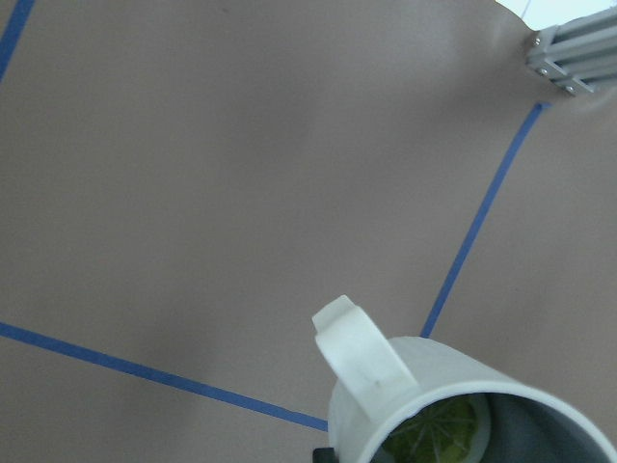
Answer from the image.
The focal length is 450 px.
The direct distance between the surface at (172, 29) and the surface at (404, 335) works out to 32.0 centimetres.
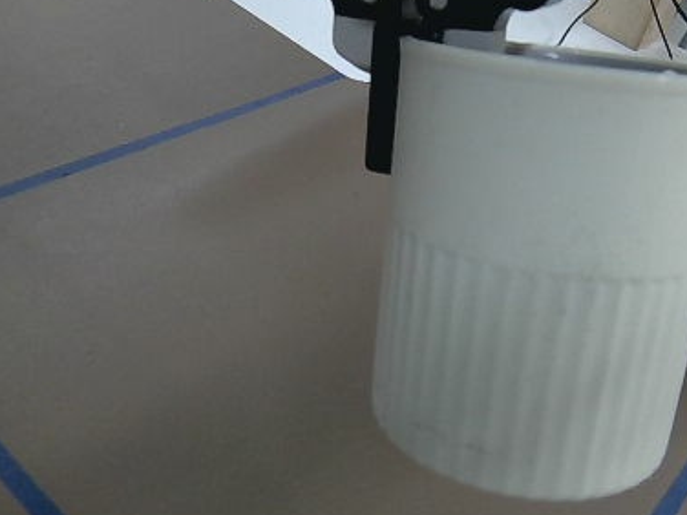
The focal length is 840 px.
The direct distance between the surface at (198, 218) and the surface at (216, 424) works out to 15.8 centimetres.
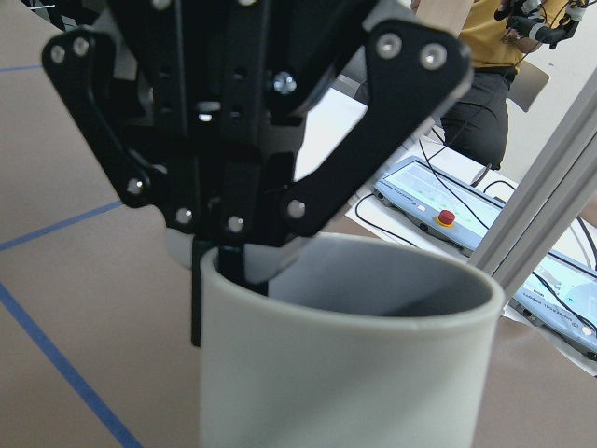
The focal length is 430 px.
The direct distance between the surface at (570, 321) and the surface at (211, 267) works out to 73.2 centimetres.
